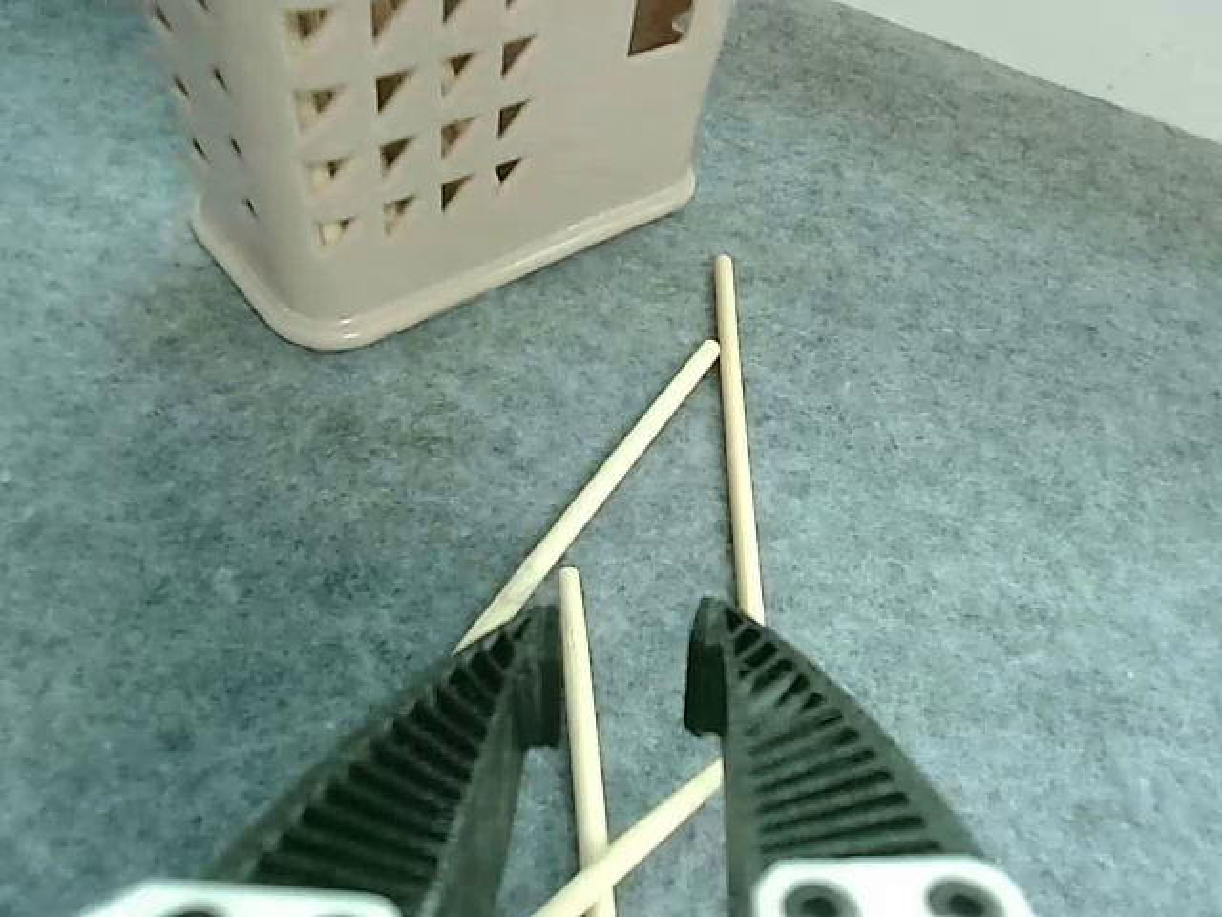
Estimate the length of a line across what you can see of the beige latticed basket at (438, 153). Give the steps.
Actual span ≈ 15.2 cm
Edge pixels: (197, 175), (695, 175)
Span in pixels = 695 - 197 = 498 px
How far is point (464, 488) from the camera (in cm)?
21.6
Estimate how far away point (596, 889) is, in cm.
16.5
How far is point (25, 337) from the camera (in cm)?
21.6
